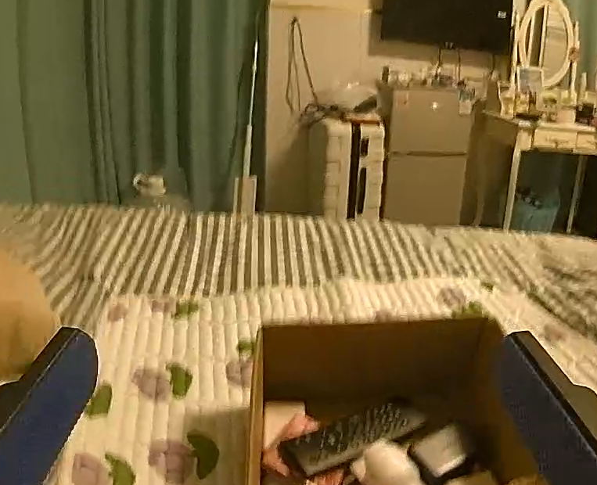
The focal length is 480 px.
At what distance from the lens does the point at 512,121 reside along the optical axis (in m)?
2.07

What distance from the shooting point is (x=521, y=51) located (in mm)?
2213

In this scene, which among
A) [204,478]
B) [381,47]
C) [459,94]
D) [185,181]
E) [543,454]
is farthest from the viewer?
[185,181]

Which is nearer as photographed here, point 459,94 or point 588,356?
point 588,356

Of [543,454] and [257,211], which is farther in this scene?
[257,211]

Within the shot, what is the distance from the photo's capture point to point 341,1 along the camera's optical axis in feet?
7.10

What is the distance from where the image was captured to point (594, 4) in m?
2.15

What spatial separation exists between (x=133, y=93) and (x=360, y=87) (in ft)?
3.76

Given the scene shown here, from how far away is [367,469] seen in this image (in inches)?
14.35

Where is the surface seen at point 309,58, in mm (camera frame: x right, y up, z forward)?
(55, 909, 2266)

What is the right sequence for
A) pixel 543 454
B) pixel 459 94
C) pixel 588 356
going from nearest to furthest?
pixel 543 454 → pixel 588 356 → pixel 459 94

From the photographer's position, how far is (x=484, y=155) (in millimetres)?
2331

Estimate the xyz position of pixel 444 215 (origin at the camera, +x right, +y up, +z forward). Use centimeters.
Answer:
(70.2, 12.2, 225.4)

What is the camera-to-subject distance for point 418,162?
212.5cm

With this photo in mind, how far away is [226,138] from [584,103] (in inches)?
76.33

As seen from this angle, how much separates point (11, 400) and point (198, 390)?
41.1 cm

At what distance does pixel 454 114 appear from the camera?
6.803ft

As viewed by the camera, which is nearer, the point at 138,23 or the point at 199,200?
the point at 138,23

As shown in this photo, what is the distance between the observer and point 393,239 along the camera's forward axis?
754 millimetres

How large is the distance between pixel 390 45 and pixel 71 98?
5.208 feet

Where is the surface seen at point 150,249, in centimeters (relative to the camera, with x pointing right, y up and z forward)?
(-21.5, -1.3, 68.2)

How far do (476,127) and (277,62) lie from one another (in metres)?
1.09

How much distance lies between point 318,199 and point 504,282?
156.0 cm
